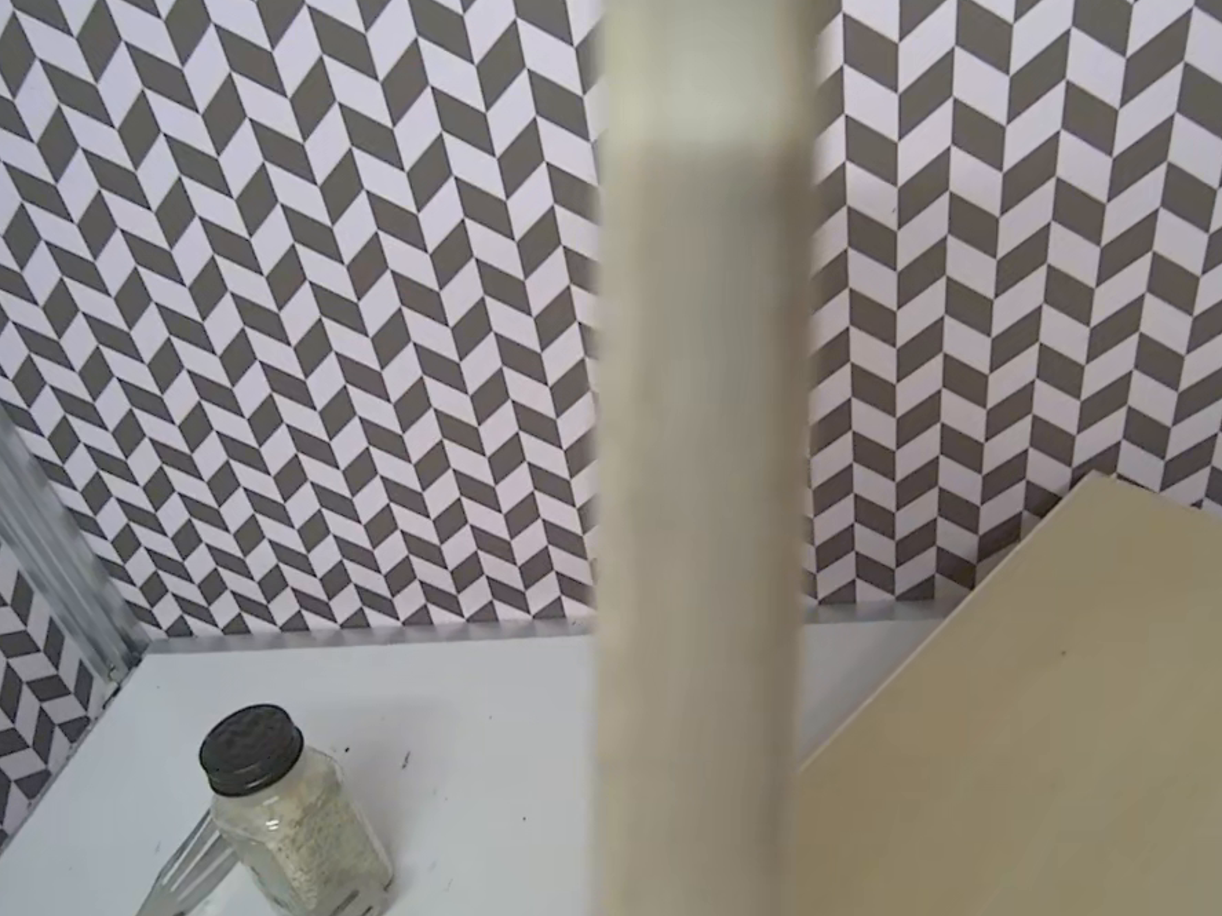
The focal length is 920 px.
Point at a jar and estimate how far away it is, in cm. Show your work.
Location: (288, 820)
Edges: (230, 715), (334, 902)
Size in the image = sqrt((334 - 230)**2 + (902 - 715)**2) = 214 px
Actual size ~ 10.2 cm
Distance = focal length * actual size / size in the image = 920 * 10.2 / 214 = 43.9 cm
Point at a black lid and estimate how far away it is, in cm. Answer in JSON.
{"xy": [251, 745], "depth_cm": 43.5}
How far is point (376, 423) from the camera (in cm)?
57.8
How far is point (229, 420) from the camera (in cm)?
59.4
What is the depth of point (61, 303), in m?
0.563
